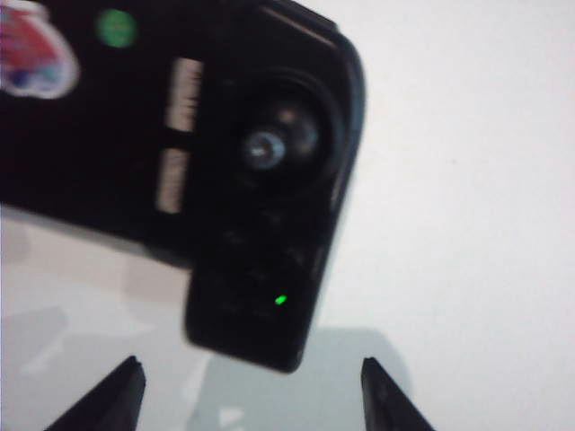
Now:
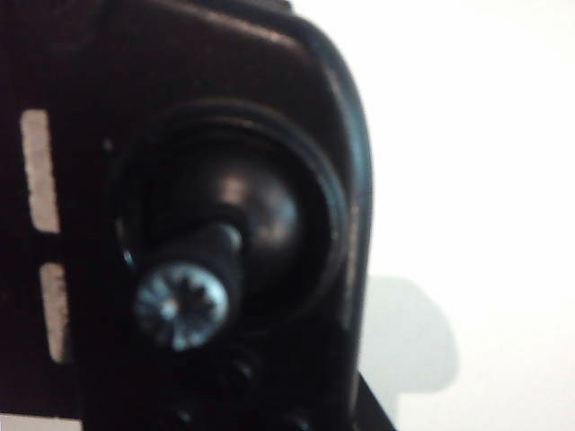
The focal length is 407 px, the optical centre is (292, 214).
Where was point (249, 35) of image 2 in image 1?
moved
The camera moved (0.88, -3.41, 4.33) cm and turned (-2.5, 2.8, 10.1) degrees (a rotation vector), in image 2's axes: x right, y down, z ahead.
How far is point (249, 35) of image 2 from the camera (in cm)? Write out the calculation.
Match in image 1: it moved, so can't triangulate
Estimated depth ≈ 5.1 cm
